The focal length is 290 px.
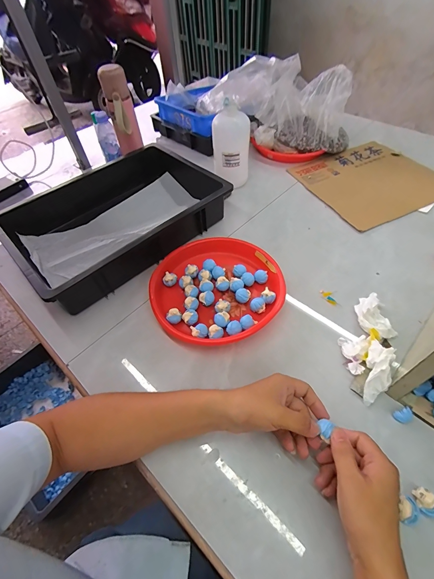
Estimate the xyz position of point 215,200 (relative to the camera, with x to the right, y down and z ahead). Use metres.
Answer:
(-0.003, -0.197, 0.636)

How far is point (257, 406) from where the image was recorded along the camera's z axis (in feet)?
1.177

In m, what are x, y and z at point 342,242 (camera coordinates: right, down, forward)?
(0.282, -0.105, 0.647)

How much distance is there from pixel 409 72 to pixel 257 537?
222.8cm

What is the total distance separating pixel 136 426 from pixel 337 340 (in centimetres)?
34.8

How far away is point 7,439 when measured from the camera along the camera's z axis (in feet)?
1.103

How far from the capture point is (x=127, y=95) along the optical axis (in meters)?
0.714

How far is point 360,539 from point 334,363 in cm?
23.7

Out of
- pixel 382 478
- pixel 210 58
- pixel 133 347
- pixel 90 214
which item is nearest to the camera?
pixel 382 478

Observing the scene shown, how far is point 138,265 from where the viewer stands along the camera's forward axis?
0.589m

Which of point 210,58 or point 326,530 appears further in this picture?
point 210,58

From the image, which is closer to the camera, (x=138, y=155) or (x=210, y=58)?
(x=138, y=155)

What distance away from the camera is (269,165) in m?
0.858

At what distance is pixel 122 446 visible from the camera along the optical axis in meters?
0.382

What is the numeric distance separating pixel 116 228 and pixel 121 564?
606mm

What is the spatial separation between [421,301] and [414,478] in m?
0.306

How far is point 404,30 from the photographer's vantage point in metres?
1.613

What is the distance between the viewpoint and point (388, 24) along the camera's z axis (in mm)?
1649

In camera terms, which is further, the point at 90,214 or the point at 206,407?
the point at 90,214

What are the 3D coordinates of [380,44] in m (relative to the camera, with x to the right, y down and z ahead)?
(0.966, -1.442, 1.702)

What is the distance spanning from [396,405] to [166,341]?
14.69 inches

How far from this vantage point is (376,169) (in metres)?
0.812

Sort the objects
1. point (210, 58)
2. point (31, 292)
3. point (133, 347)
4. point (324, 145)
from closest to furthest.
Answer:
point (133, 347), point (31, 292), point (324, 145), point (210, 58)
